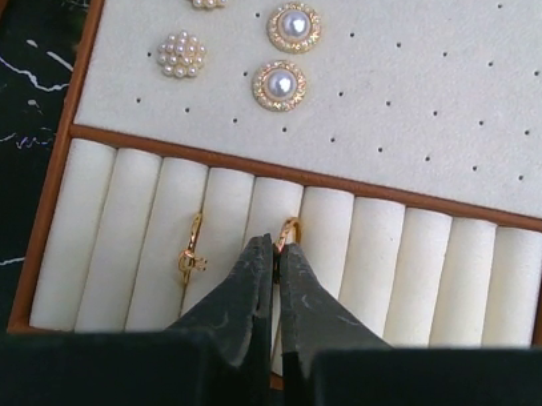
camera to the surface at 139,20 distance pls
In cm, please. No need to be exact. Approximately 15 centimeters.
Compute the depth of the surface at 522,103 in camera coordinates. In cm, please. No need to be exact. Approximately 15 centimeters.
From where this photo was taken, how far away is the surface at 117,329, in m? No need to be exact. Approximately 0.15 meters.
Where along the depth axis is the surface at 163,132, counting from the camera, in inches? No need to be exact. Approximately 6 inches.
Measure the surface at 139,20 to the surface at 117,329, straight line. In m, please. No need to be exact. Approximately 0.09 meters.
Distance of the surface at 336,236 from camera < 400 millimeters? Yes.
